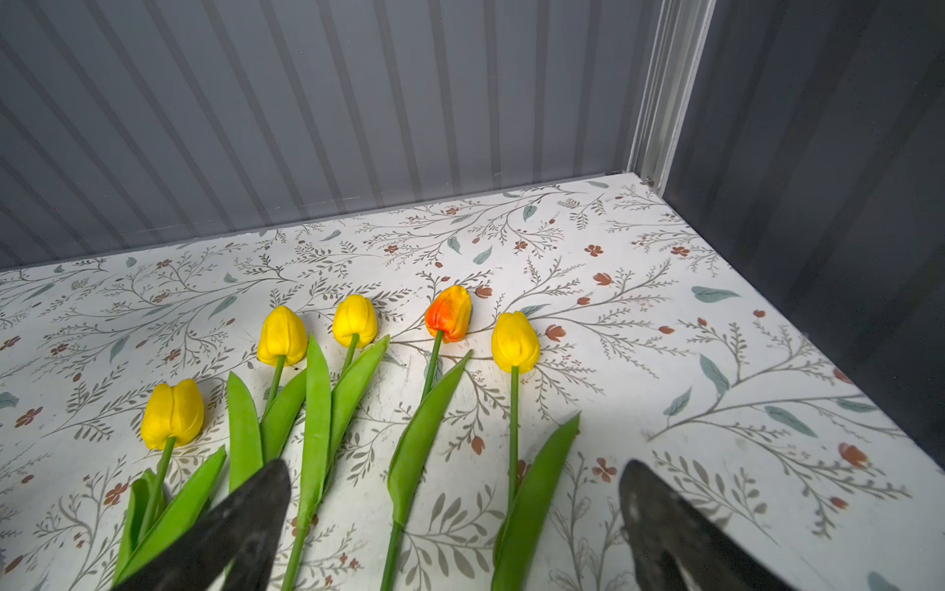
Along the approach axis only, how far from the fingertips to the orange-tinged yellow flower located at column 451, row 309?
About 15.0 cm along the axis.
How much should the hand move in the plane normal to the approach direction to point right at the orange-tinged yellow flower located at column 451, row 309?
Shift 0.7 cm left and 3.3 cm down.
